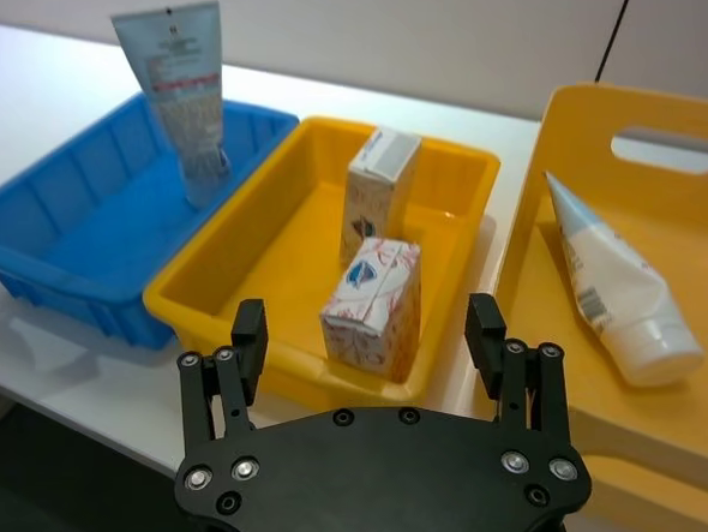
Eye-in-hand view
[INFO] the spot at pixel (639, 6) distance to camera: 450 mm.
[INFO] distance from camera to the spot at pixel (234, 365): 150 mm.
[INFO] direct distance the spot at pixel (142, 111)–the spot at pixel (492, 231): 358 mm.
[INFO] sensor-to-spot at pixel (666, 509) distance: 207 mm.
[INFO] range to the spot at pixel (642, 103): 354 mm.
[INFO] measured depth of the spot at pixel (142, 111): 460 mm.
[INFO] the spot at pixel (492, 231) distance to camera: 419 mm.
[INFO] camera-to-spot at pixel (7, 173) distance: 493 mm.
